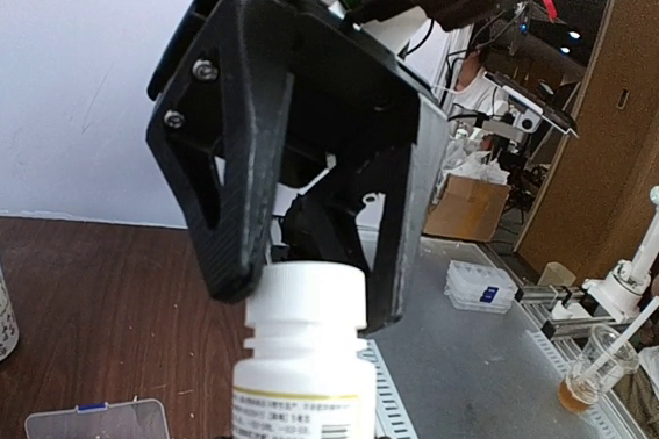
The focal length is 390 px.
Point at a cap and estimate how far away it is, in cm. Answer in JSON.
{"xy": [295, 292], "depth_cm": 8.1}
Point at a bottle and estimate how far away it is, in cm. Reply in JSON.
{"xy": [303, 393], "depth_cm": 7.3}
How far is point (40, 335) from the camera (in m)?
0.405
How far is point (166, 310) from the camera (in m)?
0.501
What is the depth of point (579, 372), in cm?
46.7
